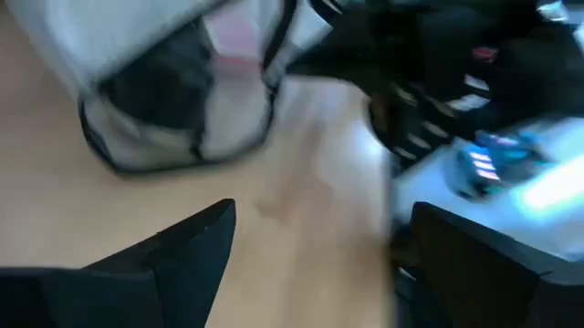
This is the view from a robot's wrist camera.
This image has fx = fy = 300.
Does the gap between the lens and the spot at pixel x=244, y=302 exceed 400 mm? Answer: No.
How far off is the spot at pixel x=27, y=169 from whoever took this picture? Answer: 164 mm.
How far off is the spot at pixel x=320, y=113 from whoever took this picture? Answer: 375 mm.
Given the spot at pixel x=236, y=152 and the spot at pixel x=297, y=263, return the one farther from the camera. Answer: The spot at pixel x=236, y=152.
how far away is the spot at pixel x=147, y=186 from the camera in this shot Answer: 195 mm.
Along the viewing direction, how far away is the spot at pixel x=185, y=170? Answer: 219 mm.
